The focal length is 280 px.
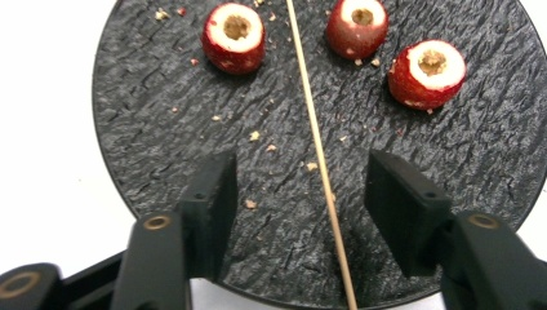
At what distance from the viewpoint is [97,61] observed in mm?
125

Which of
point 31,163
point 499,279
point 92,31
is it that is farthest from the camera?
point 92,31

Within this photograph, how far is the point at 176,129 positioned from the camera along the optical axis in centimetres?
12.6

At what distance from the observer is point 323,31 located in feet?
0.487

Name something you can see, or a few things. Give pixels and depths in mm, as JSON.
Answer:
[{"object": "black round plate", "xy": [160, 129], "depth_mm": 124}, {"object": "thin wooden skewer", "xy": [323, 168], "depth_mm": 127}]

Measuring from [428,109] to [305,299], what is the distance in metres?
0.100

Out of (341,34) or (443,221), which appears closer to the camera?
(443,221)

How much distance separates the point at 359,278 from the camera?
4.17 inches

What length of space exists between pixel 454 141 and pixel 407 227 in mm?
78

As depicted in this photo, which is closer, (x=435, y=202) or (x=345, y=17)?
(x=435, y=202)

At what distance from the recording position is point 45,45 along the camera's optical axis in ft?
0.504

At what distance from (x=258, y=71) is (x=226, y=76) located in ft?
0.054

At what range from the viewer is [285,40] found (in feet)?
0.480

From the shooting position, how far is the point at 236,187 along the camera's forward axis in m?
0.112

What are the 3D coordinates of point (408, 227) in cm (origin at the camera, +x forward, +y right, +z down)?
(7.3, 3.5, 1.9)

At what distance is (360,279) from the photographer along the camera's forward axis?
0.346 ft

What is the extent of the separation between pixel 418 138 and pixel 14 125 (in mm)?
200

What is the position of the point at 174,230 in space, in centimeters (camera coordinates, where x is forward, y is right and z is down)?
(6.3, -2.2, 1.7)
